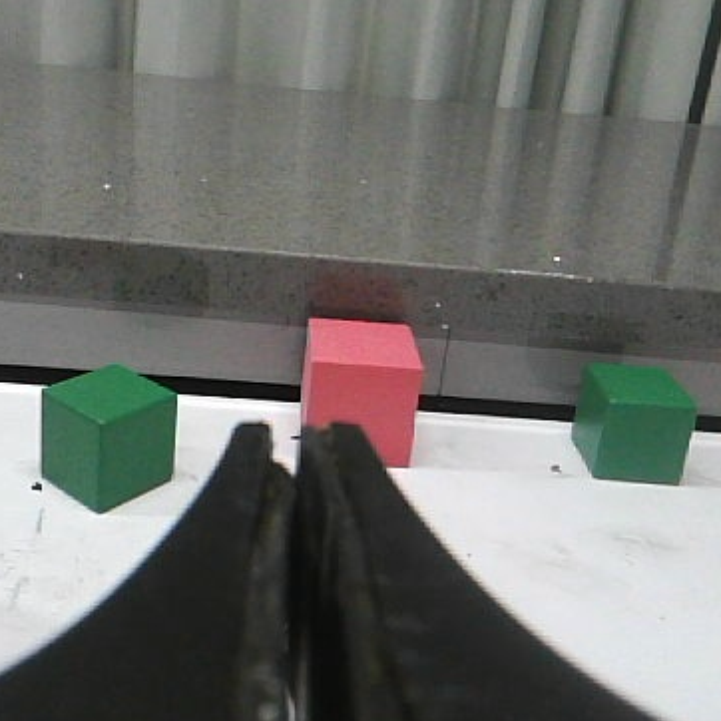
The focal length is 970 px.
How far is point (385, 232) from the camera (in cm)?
62.7
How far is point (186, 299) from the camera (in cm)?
57.6
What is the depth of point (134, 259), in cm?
56.6
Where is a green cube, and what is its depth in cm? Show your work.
Pixel: (108, 435)
Edge pixels: (108, 365), (108, 510)
Size in pixels = 510 - 365 = 145 px
True size ≈ 7.4 cm
Depth = focal length · true size / size in pixels = 970 · 7.4 / 145 = 49.5 cm
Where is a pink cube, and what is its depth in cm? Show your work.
Pixel: (361, 389)
Edge pixels: (300, 384), (419, 397)
Size in pixels = √((419 - 300)² + (397 - 384)²) = 120 px
True size ≈ 6.3 cm
Depth = focal length · true size / size in pixels = 970 · 6.3 / 120 = 50.9 cm
